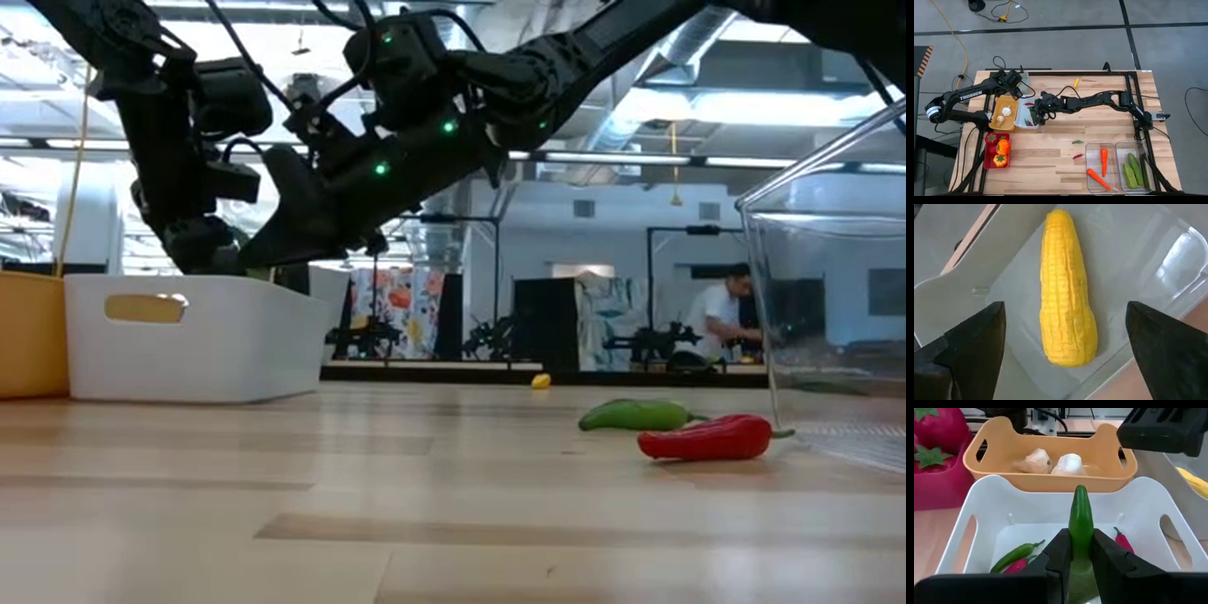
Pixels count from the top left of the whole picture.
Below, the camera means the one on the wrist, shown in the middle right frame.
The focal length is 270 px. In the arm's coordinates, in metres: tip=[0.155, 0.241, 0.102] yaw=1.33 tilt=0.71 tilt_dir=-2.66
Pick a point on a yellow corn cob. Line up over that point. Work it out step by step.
Yellow corn cob: at (1065, 286)
Where the gripper would land: (1126, 313)
Offset right in the image ≈ -0.035 m
Offset up in the image ≈ 0.019 m
Image right, in the arm's axes = (cos(yaw), sin(yaw)) = (cos(1.33), sin(1.33)) = (0.238, 0.971)
Image up, in the arm's axes = (-sin(yaw), cos(yaw)) = (-0.971, 0.238)
Move = offset right × image right + offset up × image up = -0.035 × (0.238, 0.971) + 0.019 × (-0.971, 0.238) = (-0.027, -0.029) m
New position = tip + move = (0.155, 0.241) + (-0.027, -0.029) = (0.128, 0.212) m
Length of the move = √((-0.027)² + (-0.029)²) = 0.040 m
Already lined up (within 0.02 m)? 0.040 ≥ 0.02, so no
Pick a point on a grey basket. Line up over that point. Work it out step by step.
Grey basket: at (1162, 209)
Where the gripper would land: (1126, 313)
Offset right in the image ≈ 0.033 m
Offset up in the image ≈ 0.076 m
Image right, in the arm's axes = (cos(yaw), sin(yaw)) = (cos(1.33), sin(1.33)) = (0.238, 0.971)
Image up, in the arm's axes = (-sin(yaw), cos(yaw)) = (-0.971, 0.238)
Move = offset right × image right + offset up × image up = 0.033 × (0.238, 0.971) + 0.076 × (-0.971, 0.238) = (-0.066, 0.050) m
New position = tip + move = (0.155, 0.241) + (-0.066, 0.050) = (0.089, 0.291) m
Length of the move = √((-0.066)² + 0.050²) = 0.083 m
Already lined up (within 0.02 m)? 0.083 ≥ 0.02, so no
